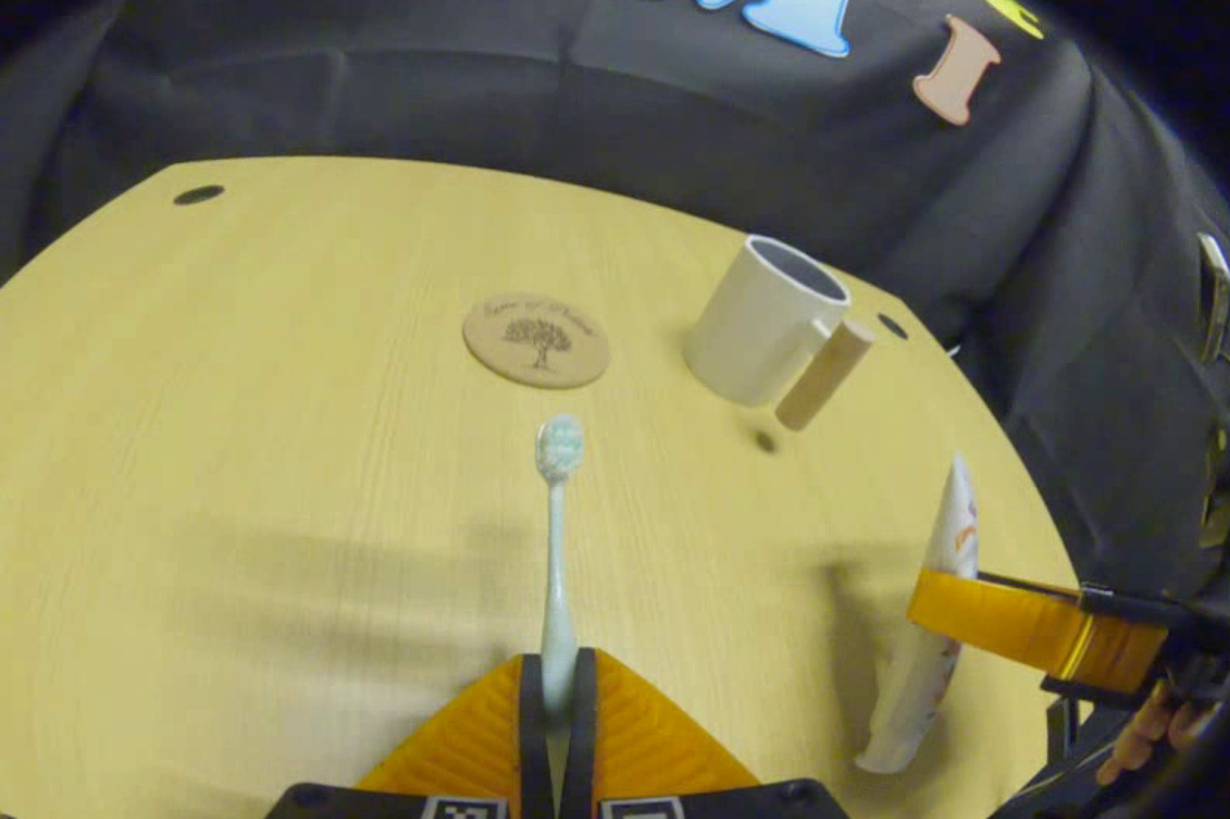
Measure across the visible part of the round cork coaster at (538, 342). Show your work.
Real size ≈ 9.3 cm
Opposite edges: (465, 321), (608, 360)
Apparent size = √((608 − 465)² + (360 − 321)²) = 148 px
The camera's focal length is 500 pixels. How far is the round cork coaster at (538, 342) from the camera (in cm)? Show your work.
Distance = focal length × real size ÷ apparent size = 500 × 9.3 ÷ 148 = 31.4 cm
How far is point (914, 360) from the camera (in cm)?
52.5
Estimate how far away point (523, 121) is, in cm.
54.0
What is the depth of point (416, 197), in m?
0.41
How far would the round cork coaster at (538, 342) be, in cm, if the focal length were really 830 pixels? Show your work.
Distance = focal length × real size ÷ apparent size = 830 × 9.3 ÷ 148 = 52.2 cm
